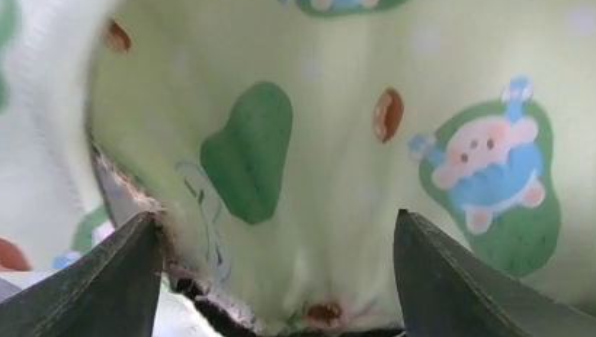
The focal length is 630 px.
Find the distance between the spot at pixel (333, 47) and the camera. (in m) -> 0.179 m
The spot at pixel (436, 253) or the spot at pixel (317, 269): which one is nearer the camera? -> the spot at pixel (436, 253)
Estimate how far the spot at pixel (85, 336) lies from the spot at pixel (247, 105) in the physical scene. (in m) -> 0.094 m
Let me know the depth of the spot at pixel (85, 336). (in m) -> 0.091 m
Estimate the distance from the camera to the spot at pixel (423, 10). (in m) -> 0.175 m
